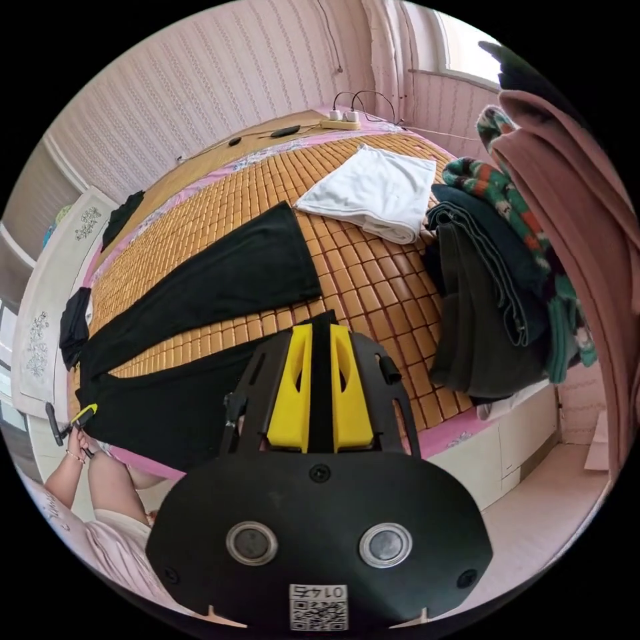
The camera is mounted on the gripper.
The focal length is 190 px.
How far back from the lens is the spot at 309,206? -> Estimated at 34.0 centimeters.
Which of these is closer to the viewer: the spot at 450,241 or the spot at 465,341? -> The spot at 465,341, it seems.
the depth at the spot at 437,334? -> About 22.5 centimeters from the camera.
Quick one: depth of the spot at 323,239? -> Around 31.1 centimeters.
Is the spot at 153,321 farther from the camera than the spot at 429,353? -> yes
Next, the distance between the spot at 429,353 and the spot at 323,239. -> Best guess: 25.1 centimeters.
